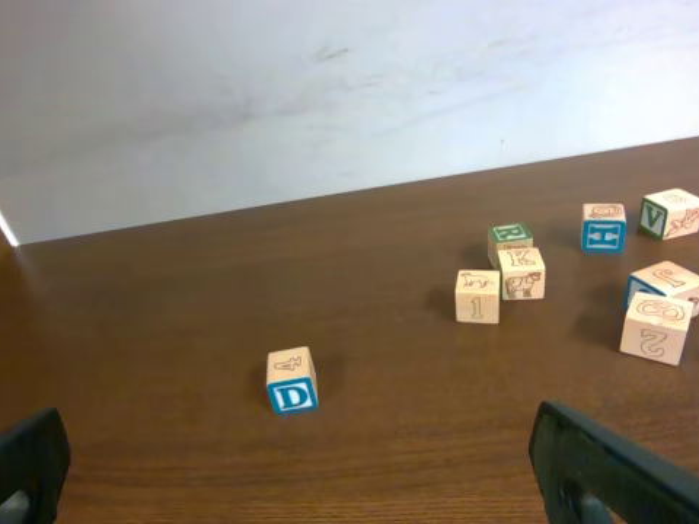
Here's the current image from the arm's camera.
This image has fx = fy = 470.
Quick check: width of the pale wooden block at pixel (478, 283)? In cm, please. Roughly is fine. Approx. 3 cm
